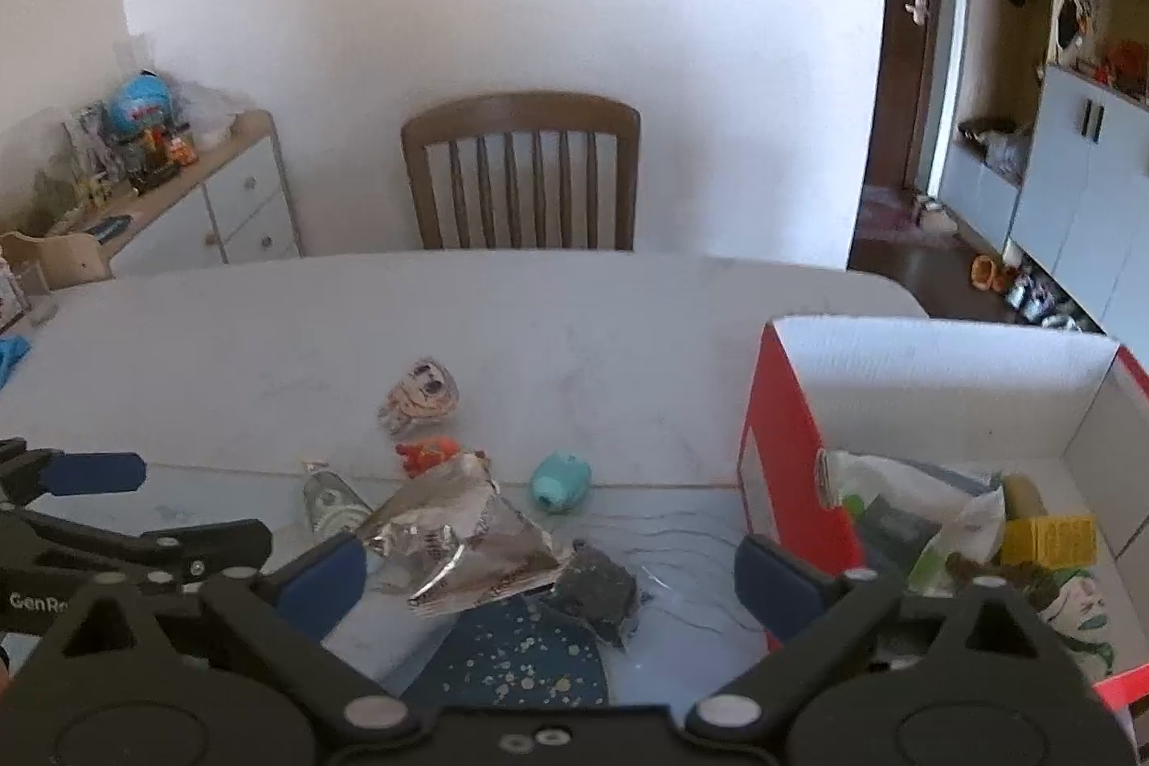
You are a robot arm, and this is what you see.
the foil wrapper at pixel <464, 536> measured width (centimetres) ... 7.5
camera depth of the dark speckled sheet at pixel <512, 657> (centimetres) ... 26.8
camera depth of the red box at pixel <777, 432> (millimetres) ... 267
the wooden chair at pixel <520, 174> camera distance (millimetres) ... 1115
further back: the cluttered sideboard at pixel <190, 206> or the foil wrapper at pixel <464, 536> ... cluttered sideboard
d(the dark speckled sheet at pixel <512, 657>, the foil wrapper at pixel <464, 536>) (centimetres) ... 6.4
